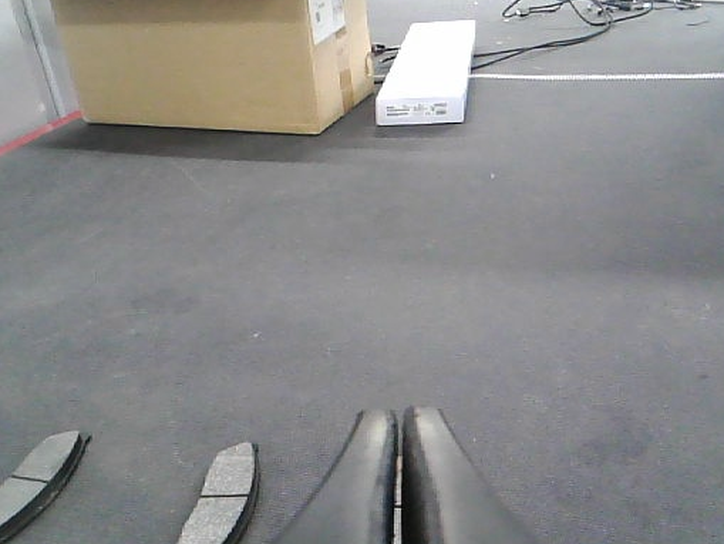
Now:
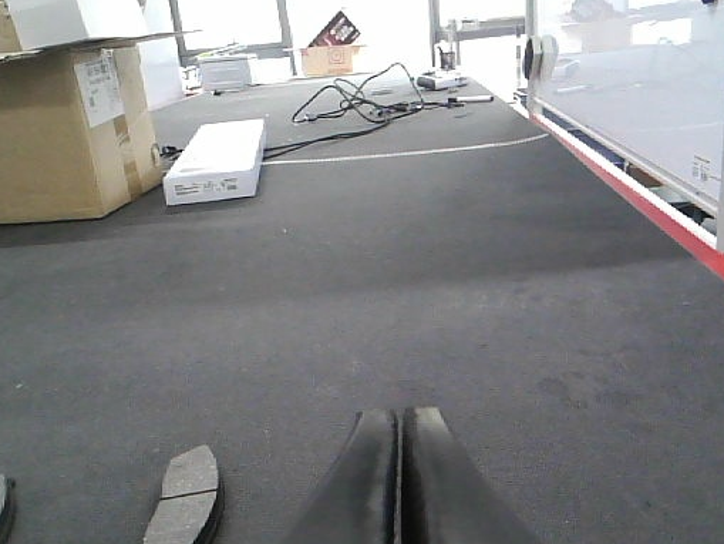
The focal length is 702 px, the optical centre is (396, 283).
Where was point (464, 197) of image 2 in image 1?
[692, 152]
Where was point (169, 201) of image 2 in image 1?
[380, 121]
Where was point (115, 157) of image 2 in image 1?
[334, 72]
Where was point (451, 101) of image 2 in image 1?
[684, 0]
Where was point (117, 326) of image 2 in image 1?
[336, 279]
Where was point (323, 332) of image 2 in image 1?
[531, 323]
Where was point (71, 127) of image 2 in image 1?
[298, 44]
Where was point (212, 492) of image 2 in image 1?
hidden
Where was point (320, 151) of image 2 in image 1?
[532, 63]
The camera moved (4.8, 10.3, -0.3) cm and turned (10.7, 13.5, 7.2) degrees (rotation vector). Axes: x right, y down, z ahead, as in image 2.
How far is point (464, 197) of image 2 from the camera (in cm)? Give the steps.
In image 1: (692, 152)
Lens distortion: small
Corrected for the turn = (692, 152) rotated by (-10.7, -13.5, -7.2) degrees = (499, 266)
Parallax in y = 266 - 197 = 69 px
Pixels from centre = 266 - 283 = -17 px
Depth = (focal length * move down - pixels from centre * move ahead) / parallax = (702 * 10.3 - (-17) * (-0.3)) / 69 = (7230.6 - 5.1) / 69 = 7225.5 / 69 = 104.7 cm
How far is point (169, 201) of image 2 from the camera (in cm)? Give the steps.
In image 1: (380, 121)
Lens distortion: small
Corrected for the turn = (380, 121) rotated by (-10.7, -13.5, -7.2) degrees = (200, 266)
Parallax in y = 266 - 201 = 65 px
Pixels from centre = 266 - 283 = -17 px
Depth = (focal length * move down - pixels from centre * move ahead) / parallax = (702 * 10.3 - (-17) * (-0.3)) / 65 = (7230.6 - 5.1) / 65 = 7225.5 / 65 = 111.2 cm
